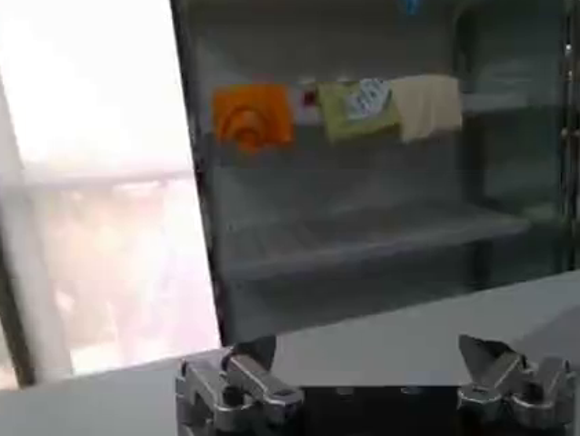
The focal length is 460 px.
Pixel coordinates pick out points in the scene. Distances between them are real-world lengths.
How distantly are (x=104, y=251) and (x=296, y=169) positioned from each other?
2.454ft

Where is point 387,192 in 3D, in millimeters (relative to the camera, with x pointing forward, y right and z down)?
(1586, 348, -90)

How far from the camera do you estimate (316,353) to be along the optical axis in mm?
552

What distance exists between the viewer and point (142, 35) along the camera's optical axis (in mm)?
1562

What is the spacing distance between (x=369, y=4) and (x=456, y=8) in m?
0.328

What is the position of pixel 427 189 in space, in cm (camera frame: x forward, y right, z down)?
(161.0, 50.1, -10.2)

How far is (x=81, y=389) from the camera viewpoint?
54.0 centimetres

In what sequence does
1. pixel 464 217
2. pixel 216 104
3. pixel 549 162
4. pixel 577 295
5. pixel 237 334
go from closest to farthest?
pixel 577 295
pixel 216 104
pixel 549 162
pixel 464 217
pixel 237 334

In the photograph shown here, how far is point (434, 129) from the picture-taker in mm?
1170

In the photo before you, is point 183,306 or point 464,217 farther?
point 183,306

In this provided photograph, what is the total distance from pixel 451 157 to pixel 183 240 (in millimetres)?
1013

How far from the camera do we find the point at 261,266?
1.135 metres

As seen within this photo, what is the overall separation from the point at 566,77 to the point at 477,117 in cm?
39.1

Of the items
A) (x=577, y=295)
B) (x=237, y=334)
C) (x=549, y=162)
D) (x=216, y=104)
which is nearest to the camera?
(x=577, y=295)

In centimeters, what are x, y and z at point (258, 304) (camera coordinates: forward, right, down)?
(153.3, -10.2, 28.8)

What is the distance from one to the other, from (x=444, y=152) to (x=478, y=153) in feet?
0.411

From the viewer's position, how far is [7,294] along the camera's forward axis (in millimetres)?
1651

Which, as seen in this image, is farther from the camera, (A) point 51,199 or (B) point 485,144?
(A) point 51,199

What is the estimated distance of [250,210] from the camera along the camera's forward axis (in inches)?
59.30

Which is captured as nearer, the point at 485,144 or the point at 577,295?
the point at 577,295

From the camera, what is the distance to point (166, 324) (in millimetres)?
1744

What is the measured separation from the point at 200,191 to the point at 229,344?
1.676 feet

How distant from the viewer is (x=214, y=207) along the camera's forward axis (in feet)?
4.869
